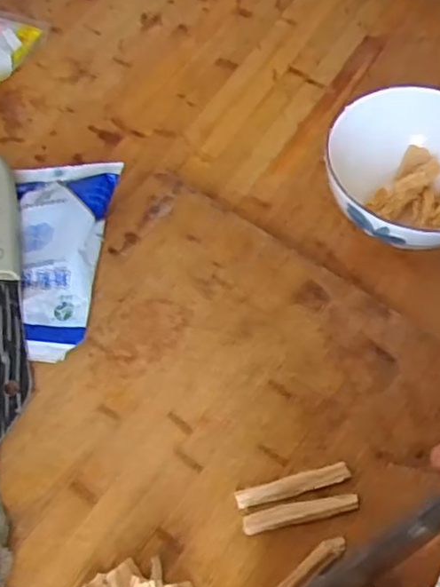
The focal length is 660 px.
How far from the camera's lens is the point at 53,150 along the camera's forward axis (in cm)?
60.5

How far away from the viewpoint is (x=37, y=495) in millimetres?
439

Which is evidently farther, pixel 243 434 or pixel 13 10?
pixel 13 10

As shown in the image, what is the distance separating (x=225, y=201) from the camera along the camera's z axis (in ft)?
1.880

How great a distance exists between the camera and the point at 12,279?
51.3 cm

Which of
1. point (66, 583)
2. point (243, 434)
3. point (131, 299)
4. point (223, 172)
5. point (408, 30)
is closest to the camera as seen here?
point (66, 583)

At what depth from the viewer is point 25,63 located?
65.5 cm

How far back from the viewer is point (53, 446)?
454mm

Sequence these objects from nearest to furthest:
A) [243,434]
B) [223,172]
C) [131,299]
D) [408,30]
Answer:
[243,434] < [131,299] < [223,172] < [408,30]

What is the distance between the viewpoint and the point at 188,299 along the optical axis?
0.504m

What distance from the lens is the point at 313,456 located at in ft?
1.464

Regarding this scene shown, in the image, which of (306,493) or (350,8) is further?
(350,8)

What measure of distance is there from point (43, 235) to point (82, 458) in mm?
183

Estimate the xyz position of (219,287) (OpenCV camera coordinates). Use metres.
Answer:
(0.000, -0.005, 0.507)

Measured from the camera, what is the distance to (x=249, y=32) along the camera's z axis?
26.58 inches

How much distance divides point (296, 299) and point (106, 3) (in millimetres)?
409

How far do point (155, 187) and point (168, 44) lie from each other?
19.3 cm

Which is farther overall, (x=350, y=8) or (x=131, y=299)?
(x=350, y=8)

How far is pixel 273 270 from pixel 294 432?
129mm

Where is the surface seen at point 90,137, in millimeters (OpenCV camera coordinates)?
(-120, -144, 611)

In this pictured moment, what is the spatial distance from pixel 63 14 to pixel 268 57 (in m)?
0.224

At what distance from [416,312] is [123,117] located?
0.318 meters

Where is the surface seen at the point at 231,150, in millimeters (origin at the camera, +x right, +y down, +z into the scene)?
(11, -128, 598)
